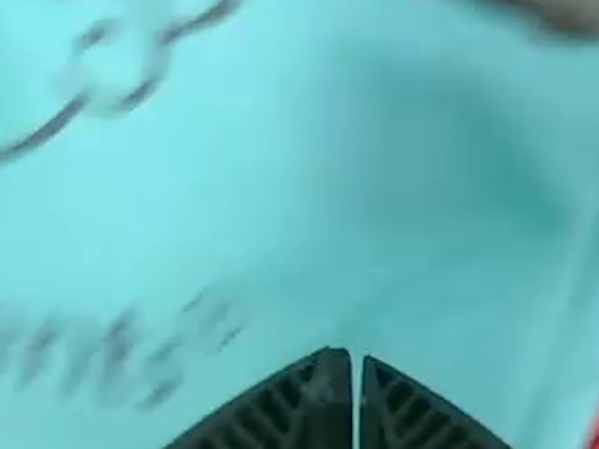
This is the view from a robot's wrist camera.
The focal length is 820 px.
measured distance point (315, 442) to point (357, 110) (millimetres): 98
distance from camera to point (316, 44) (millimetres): 194
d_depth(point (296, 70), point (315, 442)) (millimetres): 76
